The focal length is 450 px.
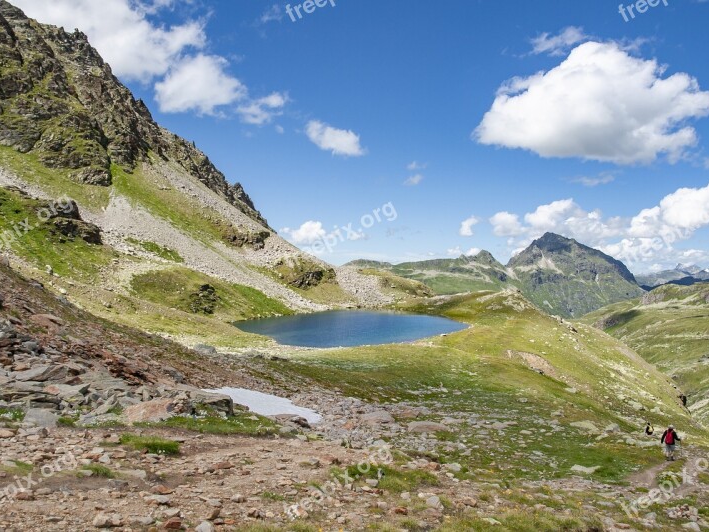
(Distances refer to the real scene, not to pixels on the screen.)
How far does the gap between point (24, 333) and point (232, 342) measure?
47.4 metres

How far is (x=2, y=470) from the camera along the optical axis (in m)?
13.2

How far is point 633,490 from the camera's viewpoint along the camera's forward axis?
24.4 m

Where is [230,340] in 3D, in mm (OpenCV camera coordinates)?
(-20222, 12257, 74020)

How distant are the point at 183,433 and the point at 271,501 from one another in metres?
7.40

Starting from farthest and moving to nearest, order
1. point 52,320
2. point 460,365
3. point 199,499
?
point 460,365 > point 52,320 > point 199,499

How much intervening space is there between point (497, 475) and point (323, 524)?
1297cm

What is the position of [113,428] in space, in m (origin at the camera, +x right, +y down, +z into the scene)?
(-9.95, 6.74, 18.82)

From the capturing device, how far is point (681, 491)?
993 inches

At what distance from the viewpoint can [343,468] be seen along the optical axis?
60.3 ft

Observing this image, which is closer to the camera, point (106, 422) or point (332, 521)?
point (332, 521)

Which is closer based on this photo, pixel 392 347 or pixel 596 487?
pixel 596 487

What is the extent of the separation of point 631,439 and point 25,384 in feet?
135

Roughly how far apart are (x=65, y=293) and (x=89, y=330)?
173 feet

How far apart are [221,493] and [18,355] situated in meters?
15.2

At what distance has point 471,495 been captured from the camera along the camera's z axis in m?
18.3

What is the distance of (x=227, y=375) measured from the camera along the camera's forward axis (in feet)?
123

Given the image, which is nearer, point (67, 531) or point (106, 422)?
point (67, 531)

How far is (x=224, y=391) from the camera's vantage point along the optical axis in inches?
1292

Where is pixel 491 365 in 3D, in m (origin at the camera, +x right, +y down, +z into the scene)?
(20.40, 14.86, 66.54)

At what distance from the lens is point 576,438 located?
117ft

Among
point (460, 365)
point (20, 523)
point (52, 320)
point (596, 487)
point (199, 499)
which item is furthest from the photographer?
point (460, 365)

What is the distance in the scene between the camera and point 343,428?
29.7 meters
